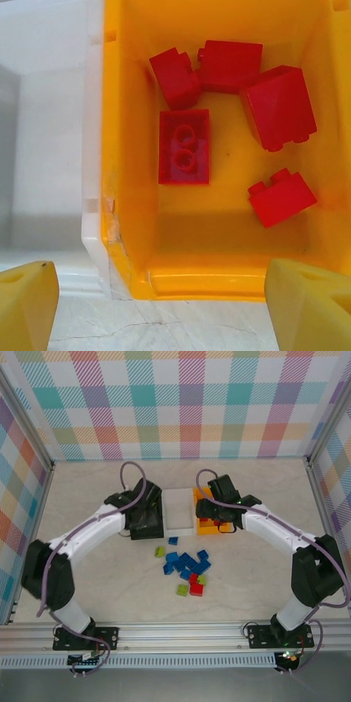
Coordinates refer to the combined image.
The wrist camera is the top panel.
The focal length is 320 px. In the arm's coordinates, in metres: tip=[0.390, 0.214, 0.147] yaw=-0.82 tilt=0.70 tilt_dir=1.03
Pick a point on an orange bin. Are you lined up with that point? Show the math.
Orange bin: pixel (118, 122)
Going straight down, the gripper lands at: (197, 250)
Gap right in the picture ≈ -0.033 m
Gap up in the picture ≈ 0.065 m
Picture right, in the arm's axes = (cos(yaw), sin(yaw)) = (cos(-0.82), sin(-0.82)) = (0.682, -0.731)
Picture up, in the arm's axes = (-sin(yaw), cos(yaw)) = (0.731, 0.682)
Move = gap right × picture right + gap up × picture up = -0.033 × (0.682, -0.731) + 0.065 × (0.731, 0.682) = (0.025, 0.068) m
New position = tip + move = (0.390, 0.214) + (0.025, 0.068) = (0.415, 0.282) m
Distance to move = √(0.025² + 0.068²) = 0.072 m
Lined up (within 0.02 m)? 0.072 ≥ 0.02, so no
